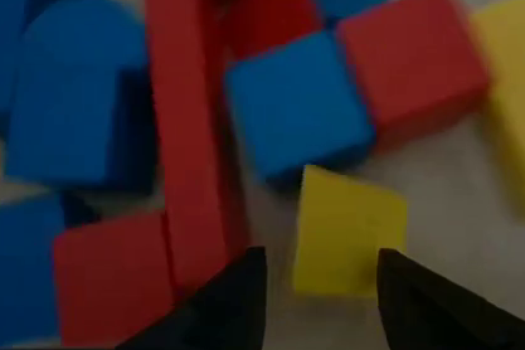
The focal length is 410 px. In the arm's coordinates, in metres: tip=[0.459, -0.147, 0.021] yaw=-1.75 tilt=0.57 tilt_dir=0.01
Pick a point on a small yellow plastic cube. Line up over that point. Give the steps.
Small yellow plastic cube: at (348, 231)
Going straight down, the gripper lands at: (326, 264)
Error right in the picture ≈ 0.006 m
Error up in the picture ≈ 0.009 m
Picture right, in the arm's axes = (cos(yaw), sin(yaw)) = (cos(-1.75), sin(-1.75)) = (-0.178, -0.984)
Picture up, in the arm's axes = (-sin(yaw), cos(yaw)) = (0.984, -0.178)
Move = error right · picture right + error up · picture up = 0.006 · (-0.178, -0.984) + 0.009 · (0.984, -0.178) = (0.008, -0.008) m
Goal = tip + move = (0.459, -0.147) + (0.008, -0.008) = (0.467, -0.155) m
Distance to move = √(0.008² + (-0.008)²) = 0.011 m
Lined up to begin with (within 0.02 m)? 0.011 < 0.02, so yes
